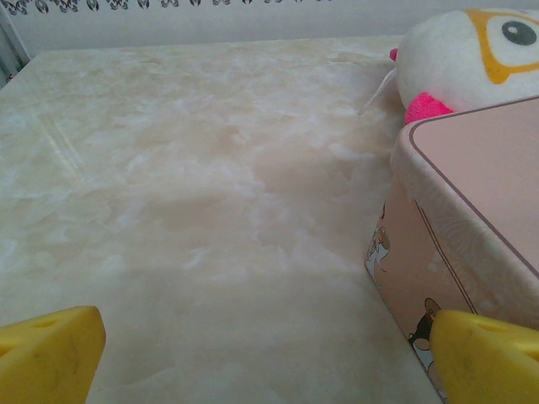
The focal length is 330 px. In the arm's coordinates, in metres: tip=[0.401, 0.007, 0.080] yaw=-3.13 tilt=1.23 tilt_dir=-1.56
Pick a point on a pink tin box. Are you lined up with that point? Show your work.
Pink tin box: at (456, 241)
Where the gripper would land if it went straight down: (267, 394)
Offset right in the image ~ 0.059 m
Offset up in the image ~ 0.024 m
Image right, in the arm's axes = (cos(yaw), sin(yaw)) = (cos(-3.13), sin(-3.13)) = (-1.000, -0.012)
Image up, in the arm's axes = (-sin(yaw), cos(yaw)) = (0.012, -1.000)
Move = offset right * image right + offset up * image up = 0.059 * (-1.000, -0.012) + 0.024 * (0.012, -1.000) = (-0.059, -0.025) m
New position = tip + move = (0.401, 0.007) + (-0.059, -0.025) = (0.342, -0.018) m
Distance to move = sqrt((-0.059)**2 + (-0.025)**2) = 0.064 m
Lined up (within 0.02 m)? 0.064 >= 0.02, so no
